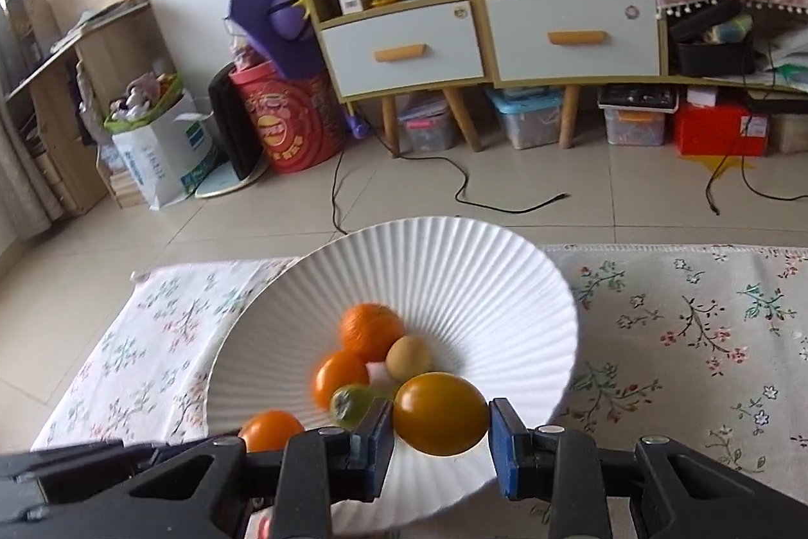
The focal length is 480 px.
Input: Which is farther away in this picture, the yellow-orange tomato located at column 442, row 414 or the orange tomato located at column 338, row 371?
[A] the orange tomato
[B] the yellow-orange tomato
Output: A
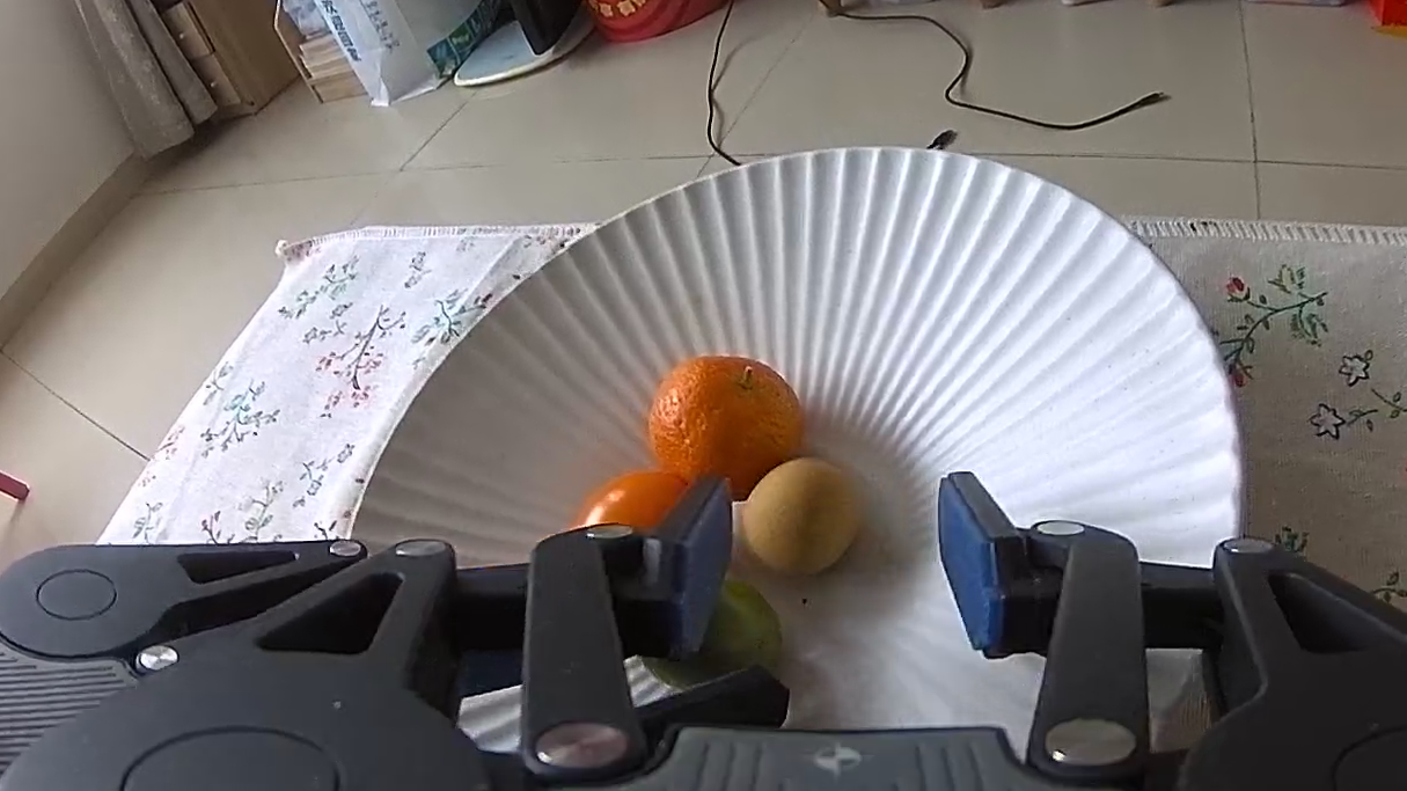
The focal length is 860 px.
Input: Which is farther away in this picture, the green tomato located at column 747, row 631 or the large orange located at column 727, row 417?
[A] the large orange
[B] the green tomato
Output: A
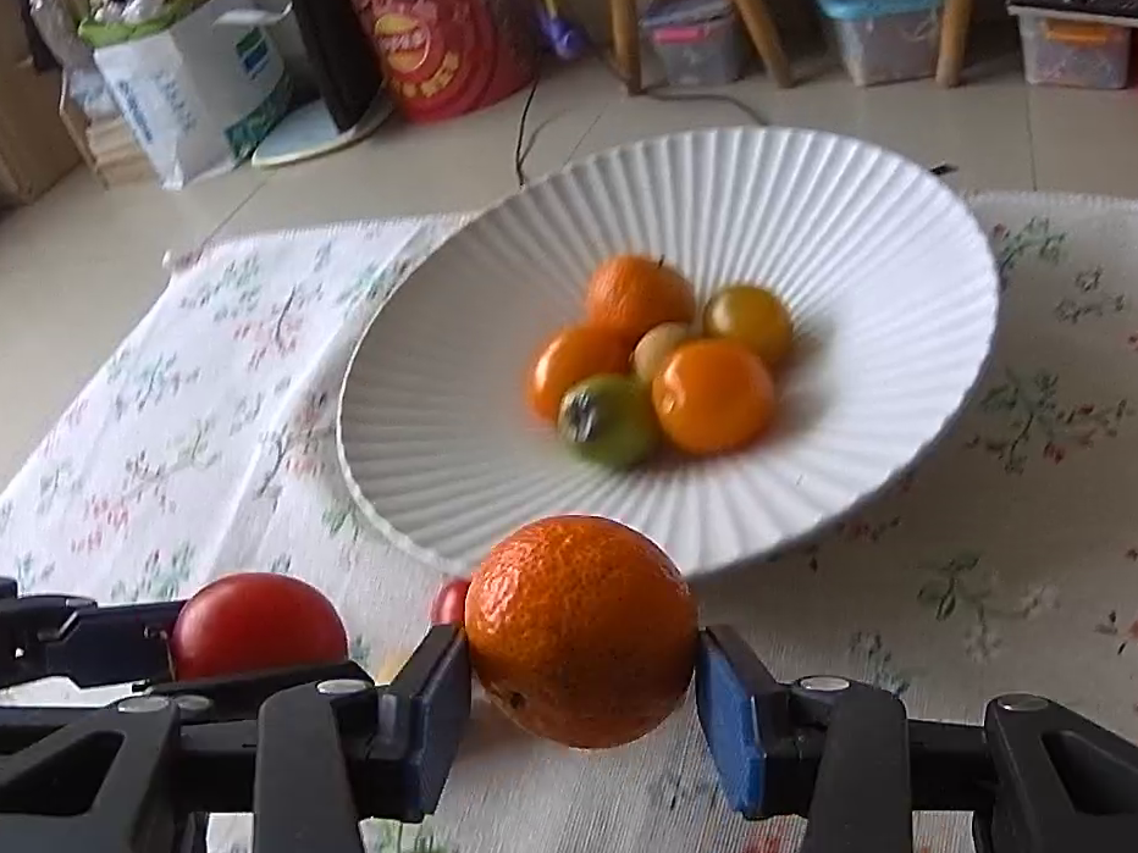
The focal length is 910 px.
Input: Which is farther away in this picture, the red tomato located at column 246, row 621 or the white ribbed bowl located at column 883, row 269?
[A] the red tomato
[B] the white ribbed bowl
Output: B
